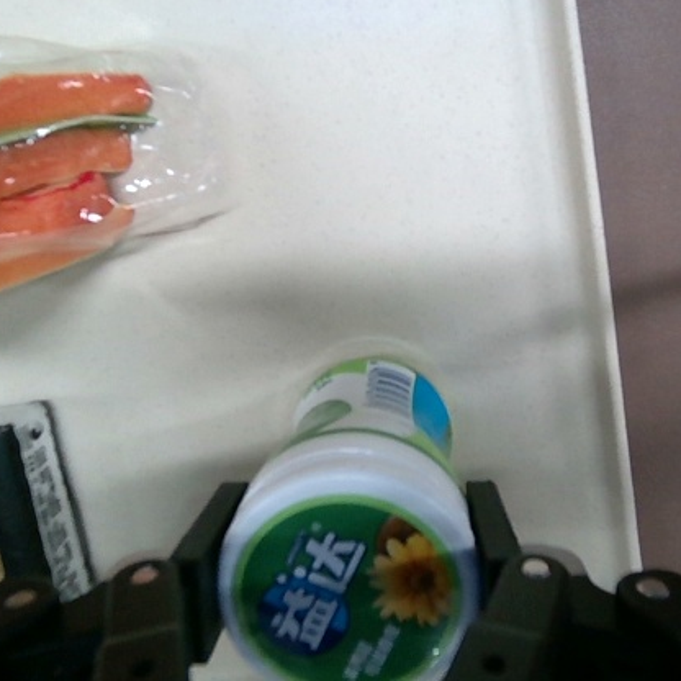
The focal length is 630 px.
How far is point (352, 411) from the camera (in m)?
0.157
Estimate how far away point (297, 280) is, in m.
0.196
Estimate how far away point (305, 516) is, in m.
0.125
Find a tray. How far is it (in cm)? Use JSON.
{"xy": [411, 139], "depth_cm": 18.8}
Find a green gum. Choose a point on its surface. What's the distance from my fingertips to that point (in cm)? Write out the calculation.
Where the fingertips would meet: pixel (362, 505), depth ≈ 15.5 cm
Green gum: pixel (354, 542), depth ≈ 12.6 cm
Forward = object depth - fingertip depth = 12.6 - 15.5 = -2.9 cm
Right of the fingertips ≈ 0.0 cm
Down from the fingertips ≈ -0.2 cm
Straight-line distance = √(forward² + right² + down²) = √((-2.9)² + 0.0² + (-0.2)²) = 2.9 cm
